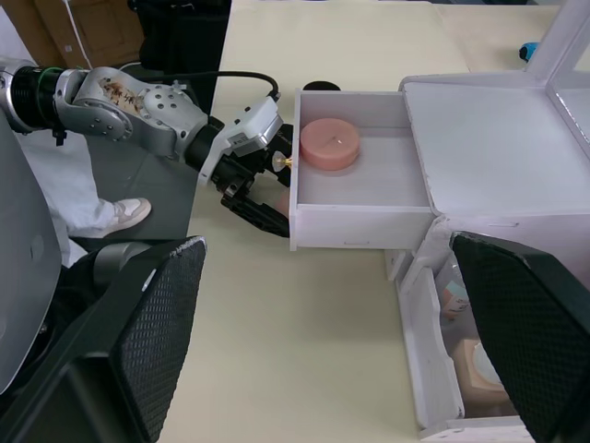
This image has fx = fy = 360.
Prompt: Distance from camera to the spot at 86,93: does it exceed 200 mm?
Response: yes

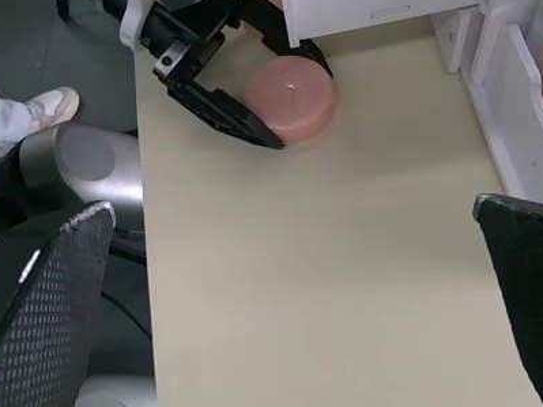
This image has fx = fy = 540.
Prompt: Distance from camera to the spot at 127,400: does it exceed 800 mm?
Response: no

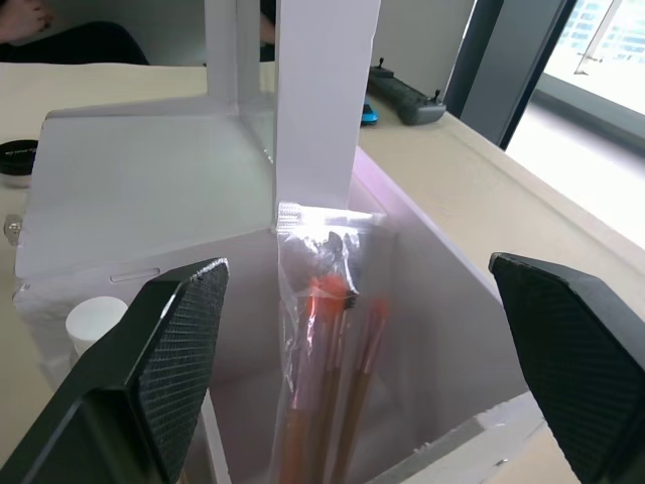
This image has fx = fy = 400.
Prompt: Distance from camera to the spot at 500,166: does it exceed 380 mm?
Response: yes

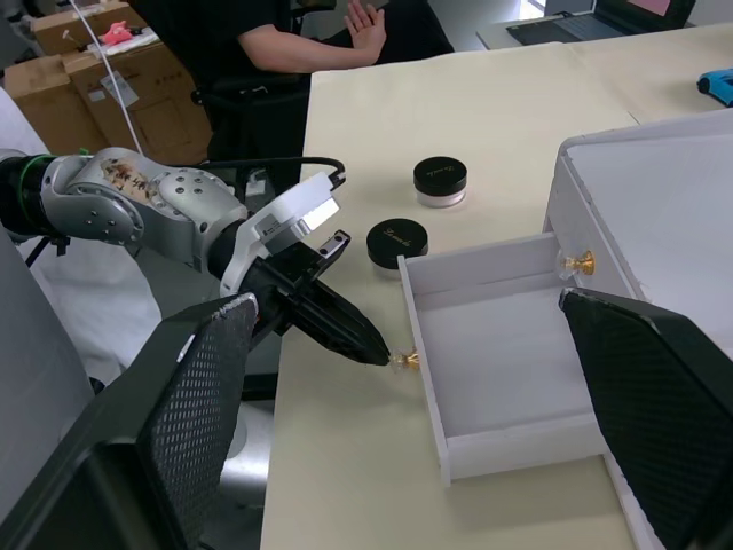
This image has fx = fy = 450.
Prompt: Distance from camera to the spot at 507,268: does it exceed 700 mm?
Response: no

